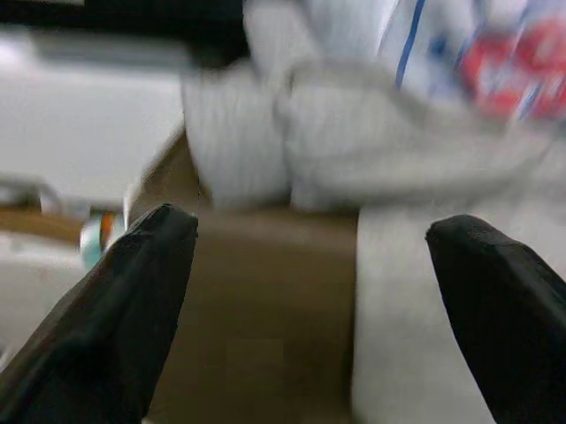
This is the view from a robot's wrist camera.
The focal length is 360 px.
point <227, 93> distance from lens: 18.2 centimeters
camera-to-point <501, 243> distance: 7.6 centimeters
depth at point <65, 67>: 29.3 centimeters
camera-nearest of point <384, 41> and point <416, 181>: point <416, 181>
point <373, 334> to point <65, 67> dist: 30.6 centimeters
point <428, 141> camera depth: 18.3 centimeters
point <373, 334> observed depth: 19.5 centimeters
